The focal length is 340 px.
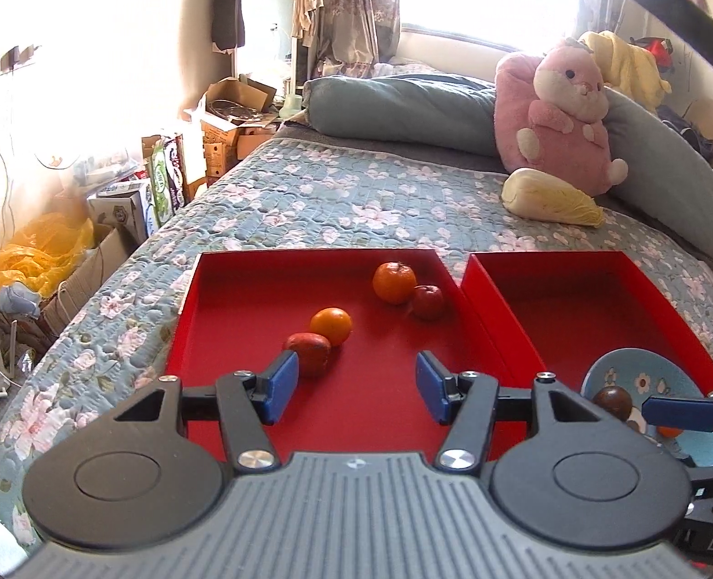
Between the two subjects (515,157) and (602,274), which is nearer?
(602,274)

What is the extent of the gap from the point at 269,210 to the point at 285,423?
1.005 feet

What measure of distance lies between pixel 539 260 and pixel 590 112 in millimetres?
507

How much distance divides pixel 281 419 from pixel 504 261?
0.233 metres

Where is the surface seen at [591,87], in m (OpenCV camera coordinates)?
(0.481, -0.409, 0.479)

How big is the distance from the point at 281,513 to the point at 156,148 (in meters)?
1.477

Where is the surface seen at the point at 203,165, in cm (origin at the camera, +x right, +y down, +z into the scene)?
(-79.2, -63.8, 155.7)

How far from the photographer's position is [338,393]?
0.791 feet

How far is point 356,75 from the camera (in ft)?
6.026

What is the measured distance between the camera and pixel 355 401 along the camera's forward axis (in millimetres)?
236

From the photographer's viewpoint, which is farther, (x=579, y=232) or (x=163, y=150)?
(x=163, y=150)

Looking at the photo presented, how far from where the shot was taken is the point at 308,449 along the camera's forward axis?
203mm

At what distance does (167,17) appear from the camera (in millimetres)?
1086

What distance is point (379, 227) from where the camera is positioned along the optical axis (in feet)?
1.417

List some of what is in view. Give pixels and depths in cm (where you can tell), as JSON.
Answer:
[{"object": "floral quilt", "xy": [335, 197], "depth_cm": 48.7}, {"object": "pink plush toy", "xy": [558, 111], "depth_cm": 53.0}, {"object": "orange fruit", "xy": [331, 326], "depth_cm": 26.2}, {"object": "yellow bag", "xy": [42, 256]}, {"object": "tangerine", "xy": [394, 282], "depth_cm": 30.7}, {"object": "napa cabbage", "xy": [551, 204], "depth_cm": 47.7}]

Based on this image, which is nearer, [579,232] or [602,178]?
[579,232]

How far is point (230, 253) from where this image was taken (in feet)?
1.013

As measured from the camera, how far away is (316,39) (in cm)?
175.6
